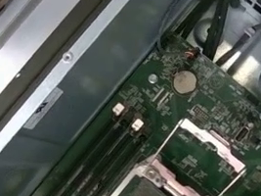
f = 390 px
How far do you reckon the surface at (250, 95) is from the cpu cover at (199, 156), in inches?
2.7 inches
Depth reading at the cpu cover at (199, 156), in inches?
12.8 inches
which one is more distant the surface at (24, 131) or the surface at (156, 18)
the surface at (156, 18)
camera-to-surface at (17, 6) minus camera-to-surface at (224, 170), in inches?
2.7 inches
